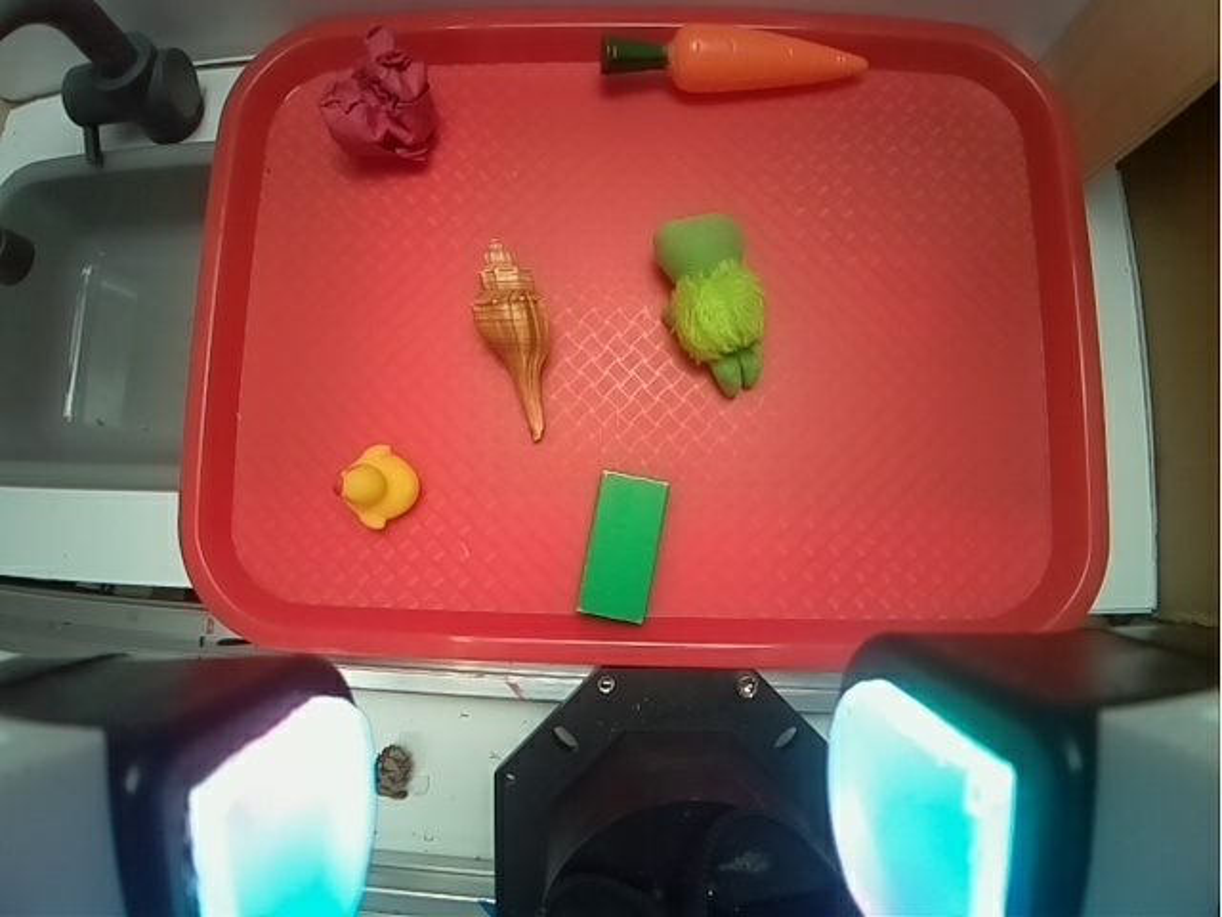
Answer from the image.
Operator: Before I do anything, I need to know how wide the paper is. Answer in m.
Robot: 0.048
Operator: what depth is the paper at
Answer in m.
Robot: 0.278
